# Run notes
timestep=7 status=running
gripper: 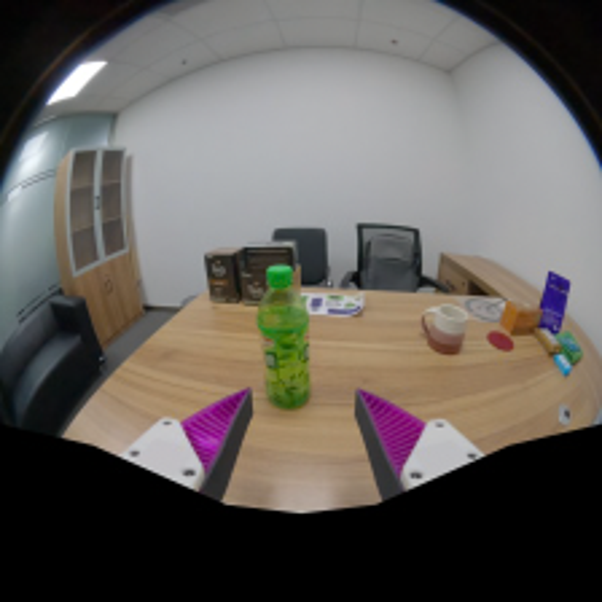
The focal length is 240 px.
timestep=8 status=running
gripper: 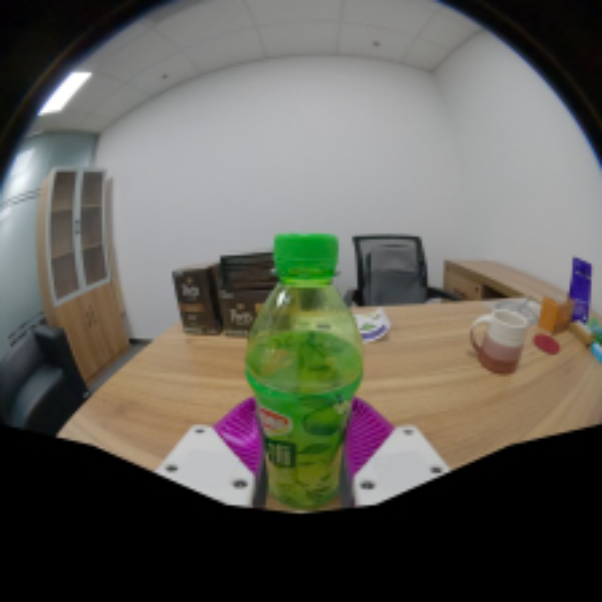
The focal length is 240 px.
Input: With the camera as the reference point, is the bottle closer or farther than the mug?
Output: Closer.
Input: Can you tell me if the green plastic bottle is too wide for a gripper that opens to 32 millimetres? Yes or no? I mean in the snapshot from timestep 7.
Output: Yes.
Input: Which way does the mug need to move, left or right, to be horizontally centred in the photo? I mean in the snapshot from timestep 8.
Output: Left.
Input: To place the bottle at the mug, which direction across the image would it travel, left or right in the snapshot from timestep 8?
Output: Right.
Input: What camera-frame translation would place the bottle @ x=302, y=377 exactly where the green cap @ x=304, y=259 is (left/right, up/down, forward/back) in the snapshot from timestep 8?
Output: 1 millimetre right, 43 millimetres up, 3 millimetres forward.
